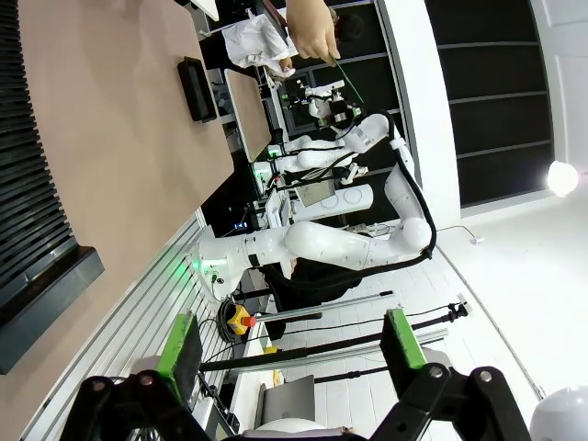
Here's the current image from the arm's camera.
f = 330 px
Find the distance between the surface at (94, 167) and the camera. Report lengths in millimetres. roughly 398 mm
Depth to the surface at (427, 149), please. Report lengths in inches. roughly 185.2 in
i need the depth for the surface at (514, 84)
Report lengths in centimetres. roughly 433.8 cm
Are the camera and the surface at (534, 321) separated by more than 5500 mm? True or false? false
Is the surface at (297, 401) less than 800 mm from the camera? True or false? false
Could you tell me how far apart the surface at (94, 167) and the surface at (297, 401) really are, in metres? roughly 1.032 m
